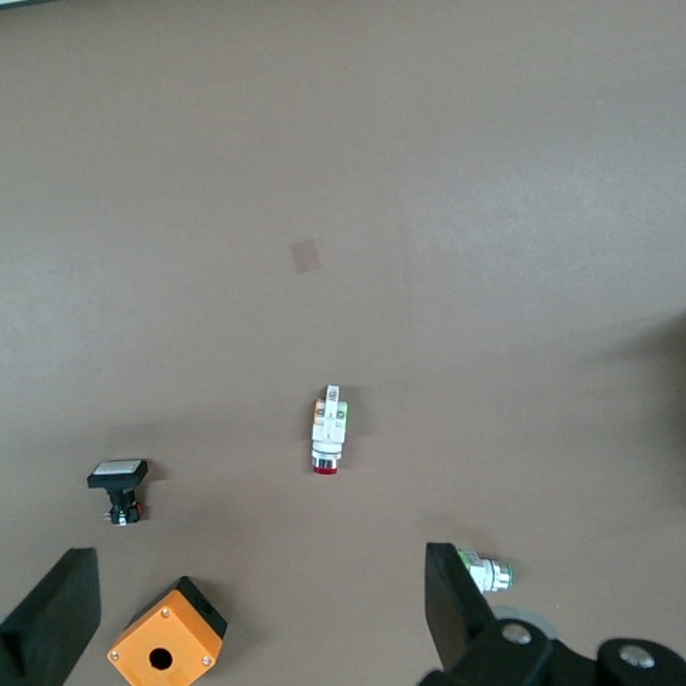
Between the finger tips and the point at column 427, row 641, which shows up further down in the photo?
the point at column 427, row 641

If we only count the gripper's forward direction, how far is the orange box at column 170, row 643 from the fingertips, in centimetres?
around 31 cm

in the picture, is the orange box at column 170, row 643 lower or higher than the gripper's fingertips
lower

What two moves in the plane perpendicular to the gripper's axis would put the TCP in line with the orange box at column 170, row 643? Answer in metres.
left 0.11 m, then down 0.23 m

